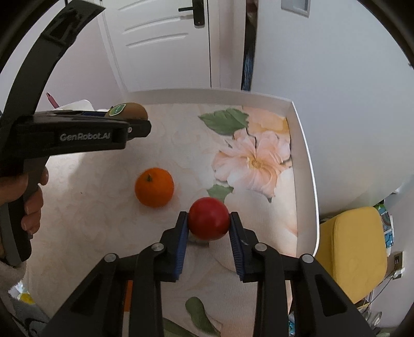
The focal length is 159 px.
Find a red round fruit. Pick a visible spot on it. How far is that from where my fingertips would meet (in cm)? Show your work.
Where the fingertips would meet: pixel (208, 220), depth ~ 12.9 cm
Red round fruit: pixel (209, 218), depth ~ 10.3 cm
Forward = object depth - fingertip depth = 10.3 - 12.9 = -2.6 cm
Right of the fingertips ~ 0.0 cm
Down from the fingertips ~ -0.9 cm
Straight-line distance = sqrt(forward**2 + right**2 + down**2) = sqrt((-2.6)**2 + 0.0**2 + (-0.9)**2) = 2.8 cm
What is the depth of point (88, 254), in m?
0.121
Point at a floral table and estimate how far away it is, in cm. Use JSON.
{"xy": [253, 160], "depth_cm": 17.3}
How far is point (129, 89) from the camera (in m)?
1.108
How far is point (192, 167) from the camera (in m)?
0.174
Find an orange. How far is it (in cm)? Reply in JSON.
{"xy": [154, 187], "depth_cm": 13.3}
